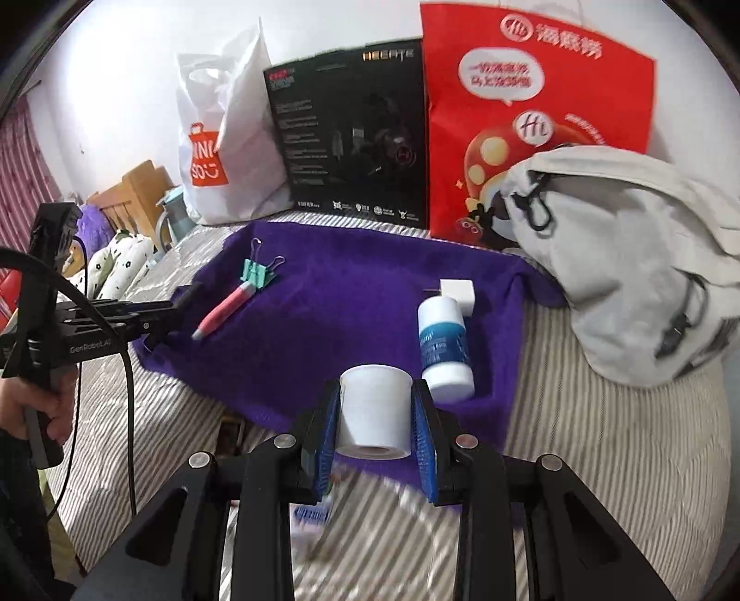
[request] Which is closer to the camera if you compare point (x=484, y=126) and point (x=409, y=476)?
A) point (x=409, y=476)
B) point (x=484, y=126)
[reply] A)
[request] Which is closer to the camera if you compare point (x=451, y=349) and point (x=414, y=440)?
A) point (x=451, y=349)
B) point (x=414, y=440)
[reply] B)
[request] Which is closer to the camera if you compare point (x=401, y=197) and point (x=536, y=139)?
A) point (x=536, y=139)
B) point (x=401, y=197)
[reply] A)
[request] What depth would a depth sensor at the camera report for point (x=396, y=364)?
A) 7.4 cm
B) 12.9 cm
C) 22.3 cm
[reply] C)
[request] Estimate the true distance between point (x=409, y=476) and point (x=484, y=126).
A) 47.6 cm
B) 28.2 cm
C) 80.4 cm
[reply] B)
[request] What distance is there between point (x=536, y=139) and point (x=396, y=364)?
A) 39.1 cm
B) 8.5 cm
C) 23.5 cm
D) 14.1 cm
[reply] C)
